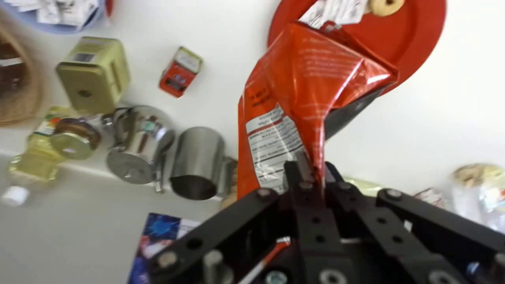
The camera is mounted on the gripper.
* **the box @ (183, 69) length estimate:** 8 cm.
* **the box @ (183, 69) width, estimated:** 4 cm.
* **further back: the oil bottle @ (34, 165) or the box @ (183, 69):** The oil bottle.
